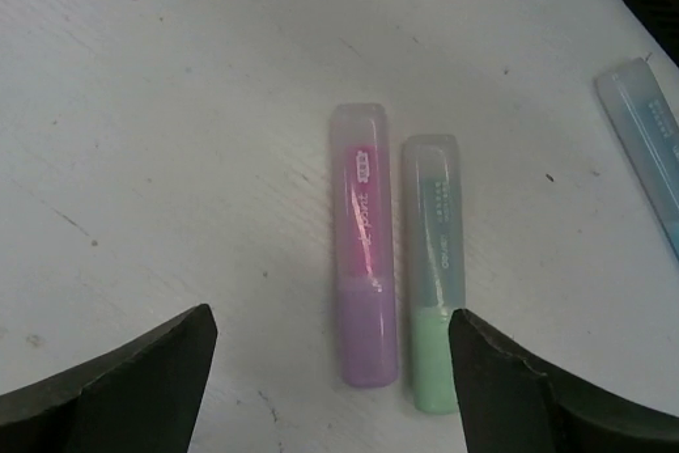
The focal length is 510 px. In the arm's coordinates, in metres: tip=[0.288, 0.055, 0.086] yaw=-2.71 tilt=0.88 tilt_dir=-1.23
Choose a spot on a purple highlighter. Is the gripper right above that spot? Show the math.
Purple highlighter: at (364, 262)
Where the gripper would land: (318, 299)
Offset right in the image ≈ 0.019 m
Offset up in the image ≈ 0.017 m
Image right, in the arm's axes = (cos(yaw), sin(yaw)) = (cos(-2.71), sin(-2.71)) = (-0.908, -0.418)
Image up, in the arm's axes = (-sin(yaw), cos(yaw)) = (0.418, -0.908)
Move = offset right · image right + offset up · image up = 0.019 · (-0.908, -0.418) + 0.017 · (0.418, -0.908) = (-0.010, -0.023) m
Goal = tip + move = (0.288, 0.055) + (-0.010, -0.023) = (0.278, 0.032) m
Length of the move = √((-0.010)² + (-0.023)²) = 0.025 m
Lined up (within 0.02 m)? 0.025 ≥ 0.02, so no
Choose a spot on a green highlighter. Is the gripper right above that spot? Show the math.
Green highlighter: at (433, 272)
Where the gripper would land: (318, 299)
Offset right in the image ≈ 0.048 m
Offset up in the image ≈ 0.012 m
Image right, in the arm's axes = (cos(yaw), sin(yaw)) = (cos(-2.71), sin(-2.71)) = (-0.908, -0.418)
Image up, in the arm's axes = (-sin(yaw), cos(yaw)) = (0.418, -0.908)
Move = offset right · image right + offset up · image up = 0.048 · (-0.908, -0.418) + 0.012 · (0.418, -0.908) = (-0.039, -0.031) m
Goal = tip + move = (0.288, 0.055) + (-0.039, -0.031) = (0.249, 0.024) m
Length of the move = √((-0.039)² + (-0.031)²) = 0.050 m
Lined up (within 0.02 m)? 0.050 ≥ 0.02, so no
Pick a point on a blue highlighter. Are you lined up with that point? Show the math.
Blue highlighter: at (675, 177)
Where the gripper would land: (318, 299)
Offset right in the image ≈ 0.156 m
Offset up in the image ≈ 0.055 m
Image right, in the arm's axes = (cos(yaw), sin(yaw)) = (cos(-2.71), sin(-2.71)) = (-0.908, -0.418)
Image up, in the arm's axes = (-sin(yaw), cos(yaw)) = (0.418, -0.908)
Move = offset right · image right + offset up · image up = 0.156 · (-0.908, -0.418) + 0.055 · (0.418, -0.908) = (-0.119, -0.115) m
Goal = tip + move = (0.288, 0.055) + (-0.119, -0.115) = (0.169, -0.060) m
Length of the move = √((-0.119)² + (-0.115)²) = 0.165 m
Lined up (within 0.02 m)? 0.165 ≥ 0.02, so no
